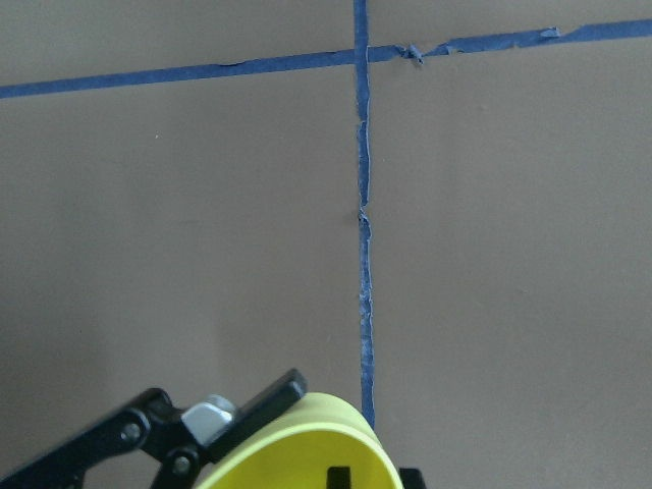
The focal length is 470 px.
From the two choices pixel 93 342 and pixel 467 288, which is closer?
pixel 467 288

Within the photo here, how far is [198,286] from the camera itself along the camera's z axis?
1.250ft

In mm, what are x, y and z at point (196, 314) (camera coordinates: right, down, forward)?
(-107, 58, 385)

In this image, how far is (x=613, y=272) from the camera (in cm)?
30.6

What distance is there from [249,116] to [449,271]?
0.185 metres

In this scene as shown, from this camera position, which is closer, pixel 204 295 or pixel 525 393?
pixel 525 393

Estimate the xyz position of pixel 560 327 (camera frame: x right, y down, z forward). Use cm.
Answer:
(15.8, 5.7, 31.9)

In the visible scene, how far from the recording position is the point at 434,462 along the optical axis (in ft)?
1.157

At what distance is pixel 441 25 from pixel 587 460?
0.314 metres

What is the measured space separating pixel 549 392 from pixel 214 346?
254mm

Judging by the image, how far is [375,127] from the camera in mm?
331

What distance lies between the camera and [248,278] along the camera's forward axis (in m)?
0.369

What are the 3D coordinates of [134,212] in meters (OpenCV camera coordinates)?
(-0.157, -0.025, 0.386)

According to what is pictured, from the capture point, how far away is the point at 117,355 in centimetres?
40.9

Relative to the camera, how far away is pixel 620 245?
0.303m

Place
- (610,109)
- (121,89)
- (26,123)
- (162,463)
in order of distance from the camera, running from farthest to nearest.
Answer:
(26,123)
(121,89)
(610,109)
(162,463)

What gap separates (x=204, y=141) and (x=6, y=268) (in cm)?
22.9

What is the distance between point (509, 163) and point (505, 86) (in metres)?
0.050

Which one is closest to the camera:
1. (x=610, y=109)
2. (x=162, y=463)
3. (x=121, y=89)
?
(x=162, y=463)

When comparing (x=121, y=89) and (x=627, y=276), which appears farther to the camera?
(x=121, y=89)

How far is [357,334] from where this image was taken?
0.354 metres

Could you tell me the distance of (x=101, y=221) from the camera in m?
0.394

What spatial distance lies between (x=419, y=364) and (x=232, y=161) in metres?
0.206
